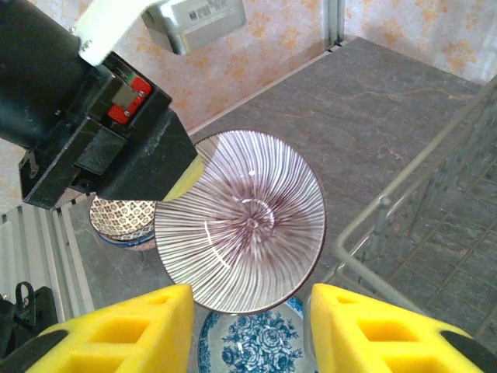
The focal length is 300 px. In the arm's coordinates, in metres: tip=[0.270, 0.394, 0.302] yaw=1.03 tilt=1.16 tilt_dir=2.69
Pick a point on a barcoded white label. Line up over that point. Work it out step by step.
Barcoded white label: at (203, 12)
Going straight down, the gripper lands: below the picture
Gap right in the picture ≈ -0.013 m
Gap up in the picture ≈ 0.118 m
Picture right, in the arm's axes = (cos(yaw), sin(yaw)) = (cos(1.03), sin(1.03)) = (0.515, 0.857)
Picture up, in the arm's axes = (-sin(yaw), cos(yaw)) = (-0.857, 0.515)
Move = gap right × picture right + gap up × picture up = -0.013 × (0.515, 0.857) + 0.118 × (-0.857, 0.515) = (-0.108, 0.050) m
Goal = tip + move = (0.270, 0.394) + (-0.108, 0.050) = (0.162, 0.444) m
Length of the move = √((-0.108)² + 0.050²) = 0.119 m
Lined up before the move (within 0.02 m)? 0.119 ≥ 0.02, so no
